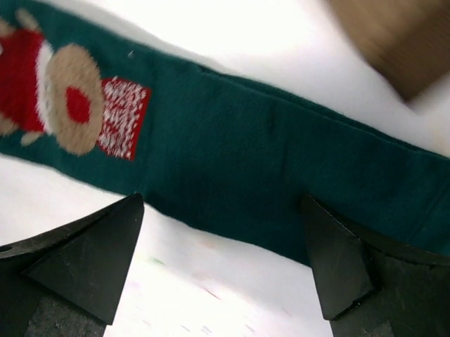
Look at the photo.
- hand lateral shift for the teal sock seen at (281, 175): right: 0.031 m
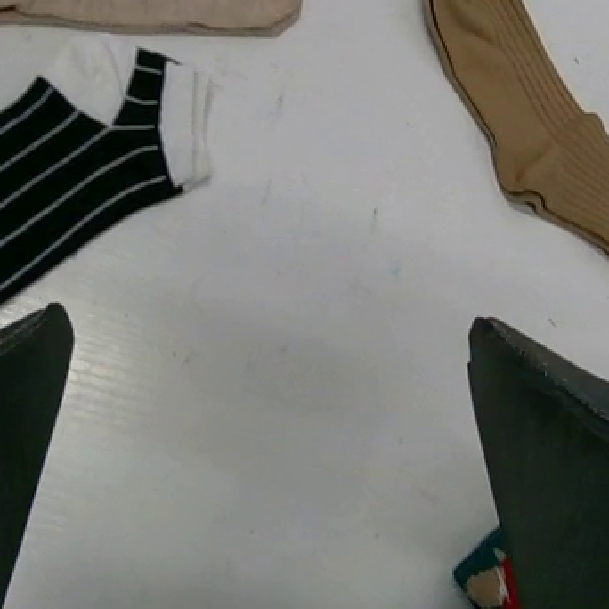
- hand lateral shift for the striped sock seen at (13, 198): left: 0.133 m
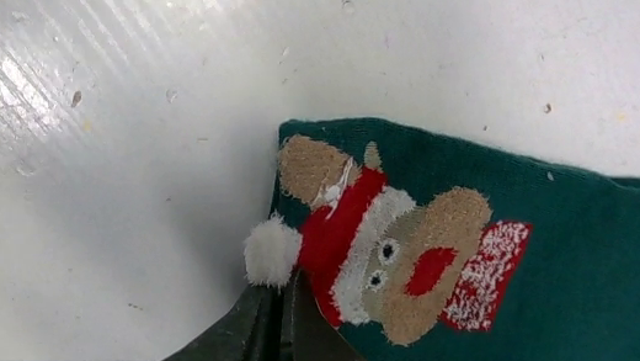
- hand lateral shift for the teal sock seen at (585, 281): right: 0.108 m
